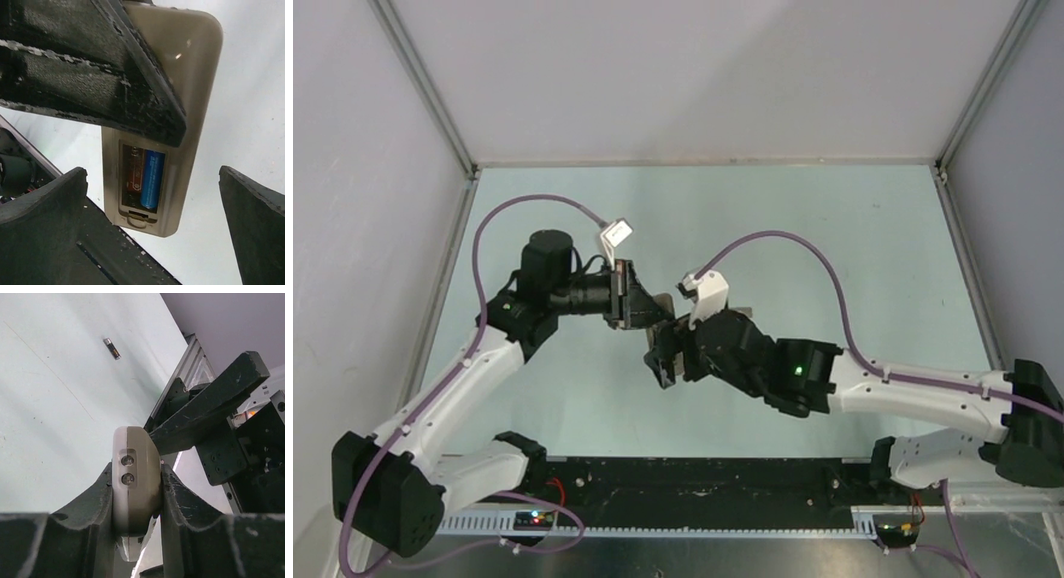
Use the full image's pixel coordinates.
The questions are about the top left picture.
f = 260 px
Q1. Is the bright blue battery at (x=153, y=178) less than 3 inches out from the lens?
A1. no

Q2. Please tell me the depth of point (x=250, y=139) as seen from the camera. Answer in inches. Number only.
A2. 12.5

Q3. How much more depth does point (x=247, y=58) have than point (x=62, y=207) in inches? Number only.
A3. 8.8

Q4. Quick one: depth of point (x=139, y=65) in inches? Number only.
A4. 3.5

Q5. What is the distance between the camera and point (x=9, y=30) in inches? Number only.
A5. 3.6

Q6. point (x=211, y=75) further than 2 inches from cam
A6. yes

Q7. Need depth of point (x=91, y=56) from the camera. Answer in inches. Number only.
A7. 3.6

